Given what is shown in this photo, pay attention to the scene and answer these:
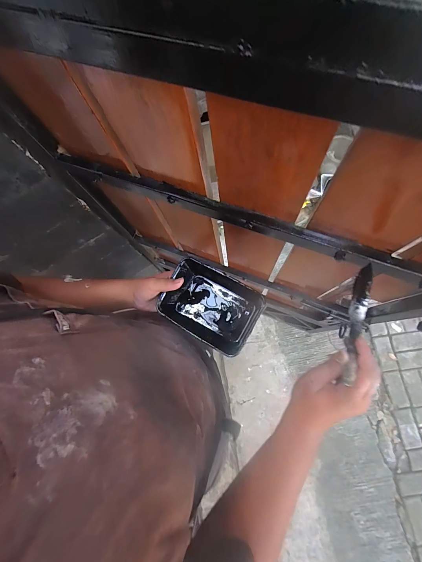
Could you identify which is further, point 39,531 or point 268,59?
point 268,59

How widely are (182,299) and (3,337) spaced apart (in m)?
0.311

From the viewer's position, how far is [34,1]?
22.0 cm

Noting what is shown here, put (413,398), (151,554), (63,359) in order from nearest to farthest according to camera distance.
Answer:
(151,554) → (63,359) → (413,398)

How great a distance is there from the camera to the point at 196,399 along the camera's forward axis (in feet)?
1.125

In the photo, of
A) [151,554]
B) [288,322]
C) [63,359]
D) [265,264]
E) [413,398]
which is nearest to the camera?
[151,554]

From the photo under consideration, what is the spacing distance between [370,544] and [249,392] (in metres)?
0.982

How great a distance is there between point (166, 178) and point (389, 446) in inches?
74.16

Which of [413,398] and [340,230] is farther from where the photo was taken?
[413,398]

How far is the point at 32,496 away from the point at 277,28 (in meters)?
0.332

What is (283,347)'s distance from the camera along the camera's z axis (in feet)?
5.078

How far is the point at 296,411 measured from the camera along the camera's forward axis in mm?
355

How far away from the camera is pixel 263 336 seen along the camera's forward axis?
1.556 meters

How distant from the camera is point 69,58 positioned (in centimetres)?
26.5

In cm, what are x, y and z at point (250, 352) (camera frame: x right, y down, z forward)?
(23.9, 43.3, 151.3)

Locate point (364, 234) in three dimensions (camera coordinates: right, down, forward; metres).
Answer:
(0.240, -0.073, 0.390)

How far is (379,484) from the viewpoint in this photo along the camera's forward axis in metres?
1.375

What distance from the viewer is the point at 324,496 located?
1348 mm

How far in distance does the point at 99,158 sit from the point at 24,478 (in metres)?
0.531

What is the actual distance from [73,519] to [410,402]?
1.946 meters

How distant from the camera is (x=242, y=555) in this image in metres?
0.274

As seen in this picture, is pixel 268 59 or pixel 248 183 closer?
pixel 268 59

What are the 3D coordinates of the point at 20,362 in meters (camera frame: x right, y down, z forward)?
(-0.146, 0.062, 0.191)
